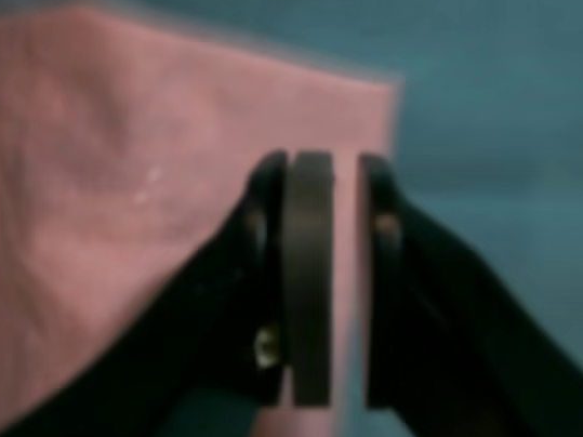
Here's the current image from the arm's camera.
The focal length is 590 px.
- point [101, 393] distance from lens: 6.5 centimeters
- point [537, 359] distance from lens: 6.5 centimeters
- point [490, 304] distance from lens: 7.4 centimeters
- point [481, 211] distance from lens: 16.1 centimeters
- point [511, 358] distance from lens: 6.5 centimeters
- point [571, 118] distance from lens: 15.7 centimeters
